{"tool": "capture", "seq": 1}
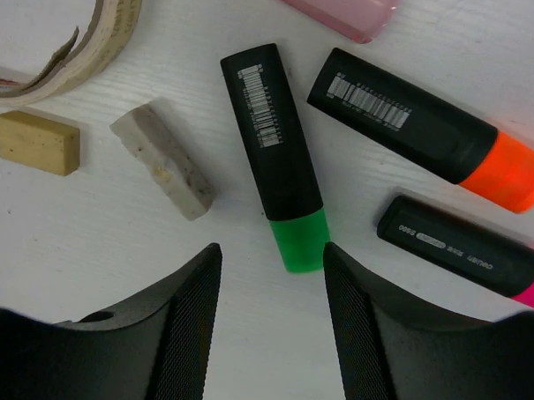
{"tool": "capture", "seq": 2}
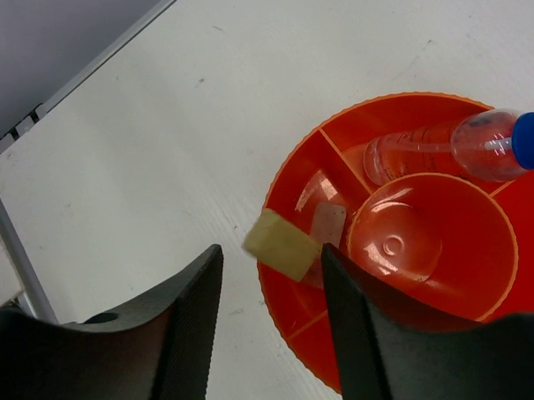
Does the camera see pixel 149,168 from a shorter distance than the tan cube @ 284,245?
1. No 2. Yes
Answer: 1
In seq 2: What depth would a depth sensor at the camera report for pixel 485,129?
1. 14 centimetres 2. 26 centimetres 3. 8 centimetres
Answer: 1
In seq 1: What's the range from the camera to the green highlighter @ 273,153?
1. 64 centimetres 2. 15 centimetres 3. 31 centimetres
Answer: 2
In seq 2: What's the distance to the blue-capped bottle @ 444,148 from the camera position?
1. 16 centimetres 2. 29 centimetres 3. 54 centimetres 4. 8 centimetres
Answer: 1
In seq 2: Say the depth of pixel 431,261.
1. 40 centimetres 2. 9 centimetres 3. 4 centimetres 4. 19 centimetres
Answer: 4
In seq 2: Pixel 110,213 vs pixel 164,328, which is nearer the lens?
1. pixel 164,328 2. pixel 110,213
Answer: 1
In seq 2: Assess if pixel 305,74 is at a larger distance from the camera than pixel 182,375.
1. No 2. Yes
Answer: 2
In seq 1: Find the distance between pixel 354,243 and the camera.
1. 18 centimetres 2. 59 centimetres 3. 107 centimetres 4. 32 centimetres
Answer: 1
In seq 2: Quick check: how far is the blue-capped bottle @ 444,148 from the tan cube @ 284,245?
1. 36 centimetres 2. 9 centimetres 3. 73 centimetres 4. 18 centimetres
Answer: 2
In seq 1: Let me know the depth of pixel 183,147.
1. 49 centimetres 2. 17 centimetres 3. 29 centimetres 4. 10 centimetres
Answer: 2
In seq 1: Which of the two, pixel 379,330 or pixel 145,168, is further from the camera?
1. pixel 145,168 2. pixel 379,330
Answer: 1
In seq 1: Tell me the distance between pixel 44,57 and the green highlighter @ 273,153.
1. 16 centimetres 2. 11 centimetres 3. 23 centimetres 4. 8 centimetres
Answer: 2
